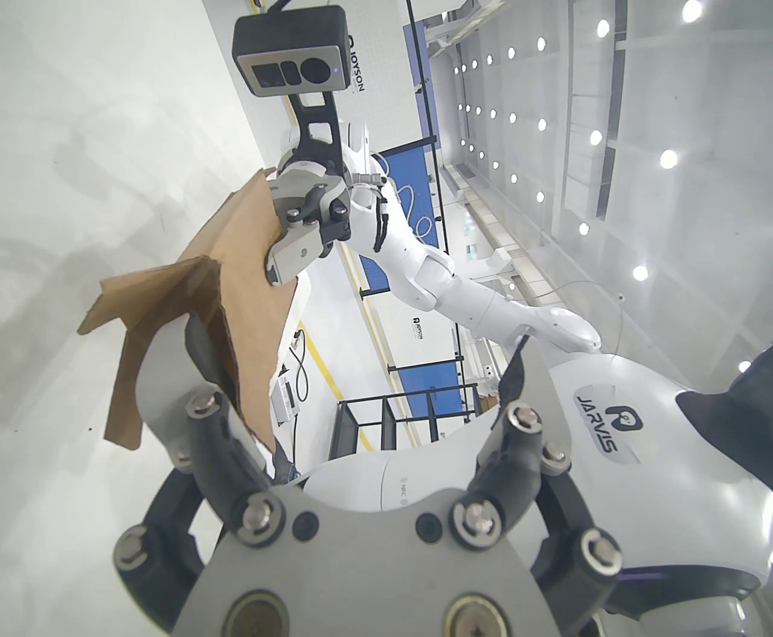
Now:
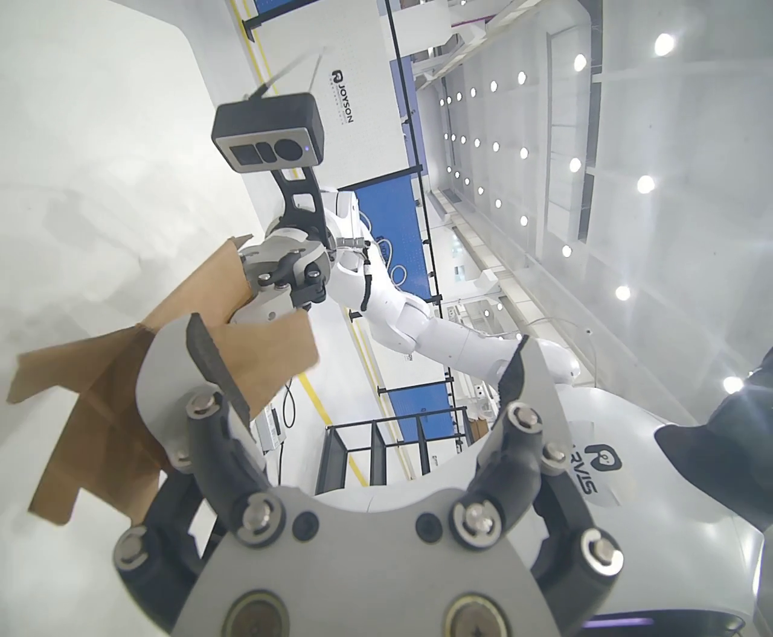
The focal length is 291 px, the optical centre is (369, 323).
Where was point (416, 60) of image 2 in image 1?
[430, 26]
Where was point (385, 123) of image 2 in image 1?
[398, 93]
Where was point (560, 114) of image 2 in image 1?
[582, 83]
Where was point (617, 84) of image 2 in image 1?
[642, 51]
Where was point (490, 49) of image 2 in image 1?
[508, 13]
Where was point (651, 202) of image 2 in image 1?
[673, 178]
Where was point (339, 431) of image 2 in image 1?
[350, 405]
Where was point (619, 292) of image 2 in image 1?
[637, 272]
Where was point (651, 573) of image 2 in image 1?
[672, 531]
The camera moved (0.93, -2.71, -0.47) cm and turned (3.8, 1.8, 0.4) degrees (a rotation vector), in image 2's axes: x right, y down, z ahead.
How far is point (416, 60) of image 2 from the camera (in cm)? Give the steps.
Match in image 1: (430, 26)
Lens distortion: too large to triangulate
Depth by eye ≈ 492.7 cm
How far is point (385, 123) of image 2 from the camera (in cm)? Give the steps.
Match in image 1: (398, 93)
Lens distortion: too large to triangulate
Depth by eye ≈ 249.0 cm
